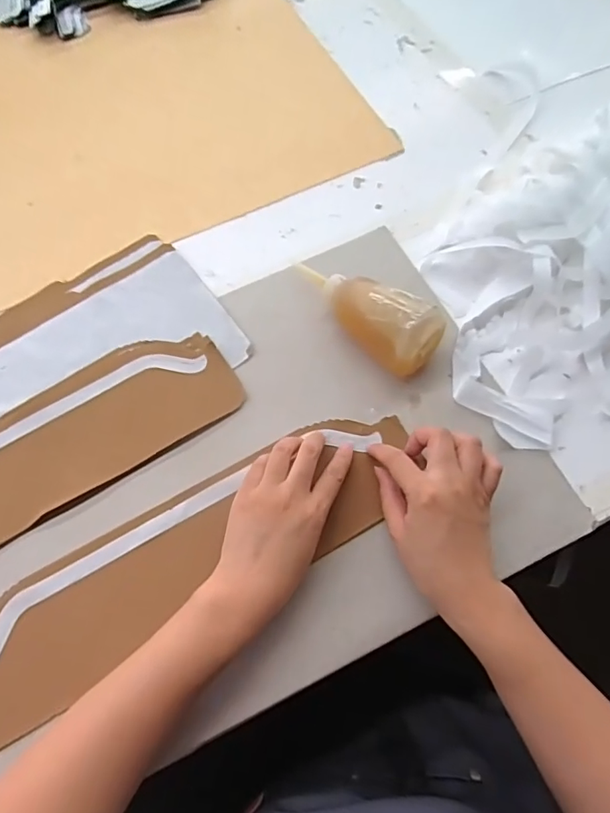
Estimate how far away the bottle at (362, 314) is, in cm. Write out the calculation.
Endpoints: (298, 264), (433, 353)
Actual size ≈ 15.3 cm
Apparent size = sqrt((433 - 298)^2 + (353 - 264)^2) = 162 px
Focal length ≈ 510 px
Distance = focal length * actual size / apparent size = 510 * 15.3 / 162 = 48.2 cm
